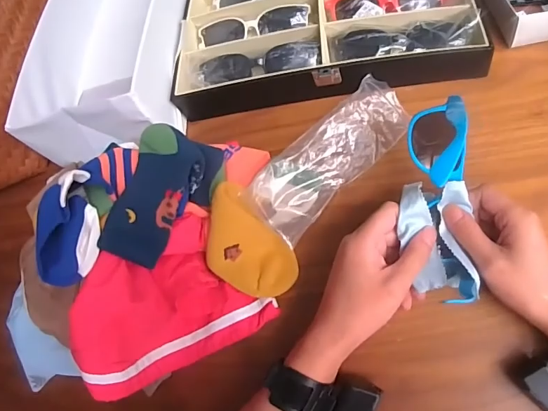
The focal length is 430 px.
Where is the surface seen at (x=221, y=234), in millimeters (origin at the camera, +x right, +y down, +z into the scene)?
(-48, 26, 392)

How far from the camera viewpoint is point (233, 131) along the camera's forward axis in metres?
0.470

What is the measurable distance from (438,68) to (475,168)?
0.109 meters

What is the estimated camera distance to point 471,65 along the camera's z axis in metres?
0.385

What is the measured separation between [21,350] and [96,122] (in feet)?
0.890

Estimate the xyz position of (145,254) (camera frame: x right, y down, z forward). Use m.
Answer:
(-0.112, 0.042, 0.360)

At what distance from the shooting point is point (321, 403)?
323mm

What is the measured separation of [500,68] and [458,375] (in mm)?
327

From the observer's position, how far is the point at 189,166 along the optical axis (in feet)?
1.219

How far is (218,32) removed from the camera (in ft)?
1.649

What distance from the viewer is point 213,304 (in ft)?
1.331

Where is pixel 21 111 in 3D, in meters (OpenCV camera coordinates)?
(-0.318, -0.106, 0.459)

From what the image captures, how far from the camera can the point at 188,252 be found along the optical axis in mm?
393

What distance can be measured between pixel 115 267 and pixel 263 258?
0.136 meters

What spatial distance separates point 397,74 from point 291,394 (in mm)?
314

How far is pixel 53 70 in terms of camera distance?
525 millimetres

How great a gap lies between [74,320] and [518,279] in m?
0.364

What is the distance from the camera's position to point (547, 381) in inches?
10.71
